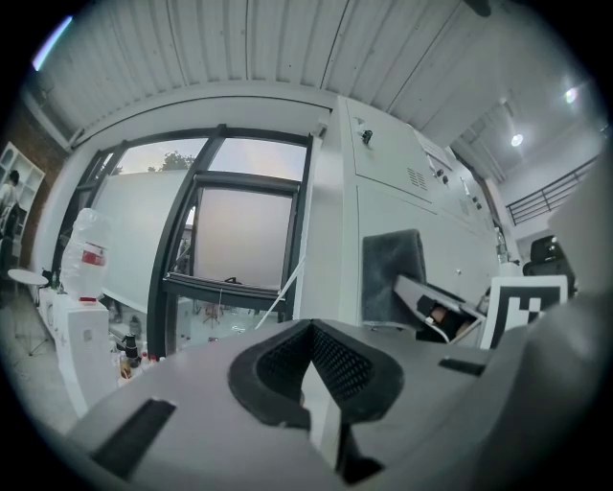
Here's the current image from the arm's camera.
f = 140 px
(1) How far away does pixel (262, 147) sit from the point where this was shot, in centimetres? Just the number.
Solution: 124.9
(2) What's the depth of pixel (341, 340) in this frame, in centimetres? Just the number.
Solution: 7.5
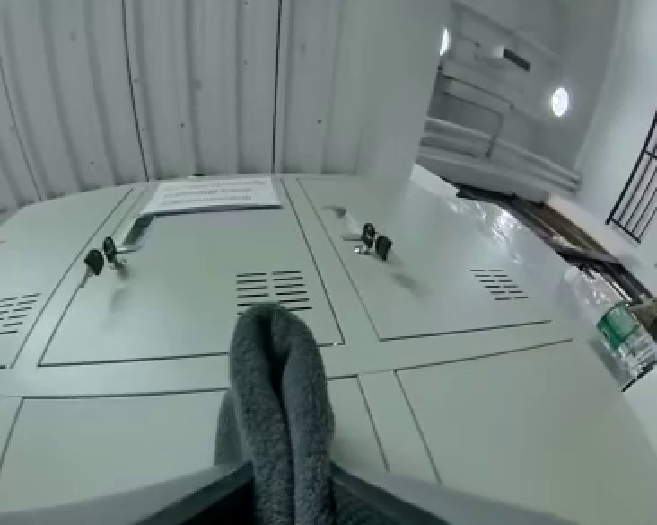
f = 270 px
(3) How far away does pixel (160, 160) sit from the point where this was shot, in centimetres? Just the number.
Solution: 138.3
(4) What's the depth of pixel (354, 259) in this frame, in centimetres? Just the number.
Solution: 32.7
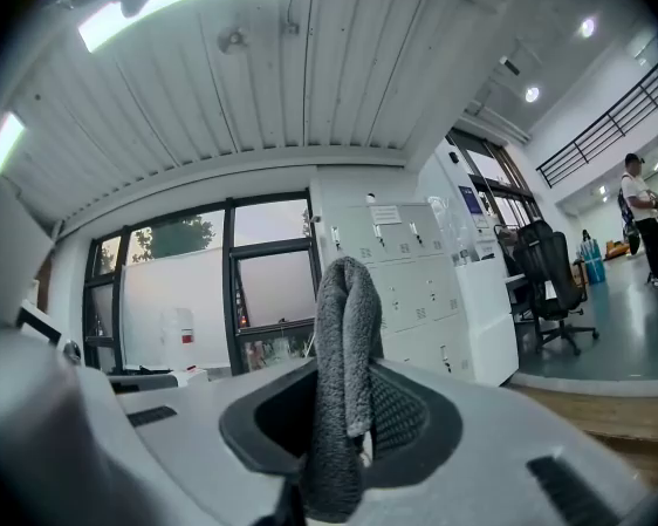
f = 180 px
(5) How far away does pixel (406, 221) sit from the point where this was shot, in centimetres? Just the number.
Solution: 122.8
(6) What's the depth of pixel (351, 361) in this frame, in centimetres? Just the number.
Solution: 8.6
